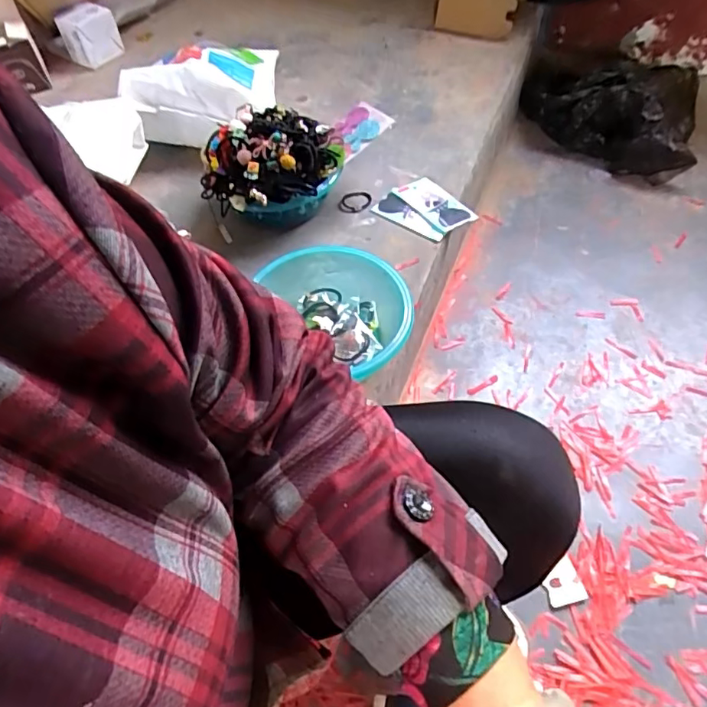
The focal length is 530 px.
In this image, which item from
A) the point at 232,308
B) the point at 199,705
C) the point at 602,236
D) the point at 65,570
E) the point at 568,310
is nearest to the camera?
the point at 65,570

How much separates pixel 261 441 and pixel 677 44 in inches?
62.27

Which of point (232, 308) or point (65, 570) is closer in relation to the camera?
point (65, 570)

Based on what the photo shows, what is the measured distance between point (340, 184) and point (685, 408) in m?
0.692

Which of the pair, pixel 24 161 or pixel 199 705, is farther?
pixel 199 705

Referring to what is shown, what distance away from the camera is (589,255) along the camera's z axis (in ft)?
3.548

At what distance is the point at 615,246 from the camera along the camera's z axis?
1.086 m

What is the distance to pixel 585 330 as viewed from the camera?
0.978 meters

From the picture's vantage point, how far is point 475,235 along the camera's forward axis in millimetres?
1143

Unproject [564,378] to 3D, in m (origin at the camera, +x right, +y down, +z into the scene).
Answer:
(0.363, 0.042, 0.922)

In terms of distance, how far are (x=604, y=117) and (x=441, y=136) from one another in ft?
1.216

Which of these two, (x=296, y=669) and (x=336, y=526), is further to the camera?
(x=296, y=669)

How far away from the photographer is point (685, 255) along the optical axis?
108.3 centimetres

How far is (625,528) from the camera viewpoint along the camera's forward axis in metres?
0.780

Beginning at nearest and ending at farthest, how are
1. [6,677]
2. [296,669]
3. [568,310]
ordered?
[6,677] < [296,669] < [568,310]

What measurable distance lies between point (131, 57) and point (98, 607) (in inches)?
62.10

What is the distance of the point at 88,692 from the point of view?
17.9 cm

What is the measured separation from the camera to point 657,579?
0.735 m

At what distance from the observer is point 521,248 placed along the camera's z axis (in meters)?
1.089

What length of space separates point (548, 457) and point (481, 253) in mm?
816

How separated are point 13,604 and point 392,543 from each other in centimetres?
16.8

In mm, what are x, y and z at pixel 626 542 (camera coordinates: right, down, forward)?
(387, 268, 766)

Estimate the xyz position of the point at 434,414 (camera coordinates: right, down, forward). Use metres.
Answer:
(0.057, 0.043, 0.376)
